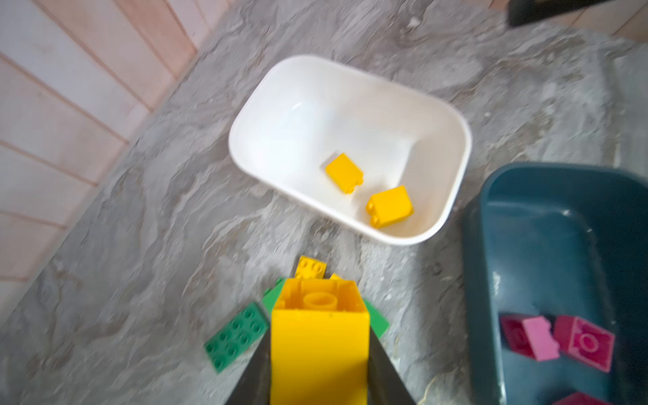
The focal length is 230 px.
Operator: If the arm carries something sideways from the green brick near <246, 328> to the pink lego near <527, 331>, which direction does it move across the picture, left or right?
Robot: Right
Operator: If the green brick near <246, 328> and the pink lego near <527, 331> traded places in a tray, with the pink lego near <527, 331> moving to where the green brick near <246, 328> is, which way in the image would the pink lego near <527, 331> move, right or left?
Robot: Left
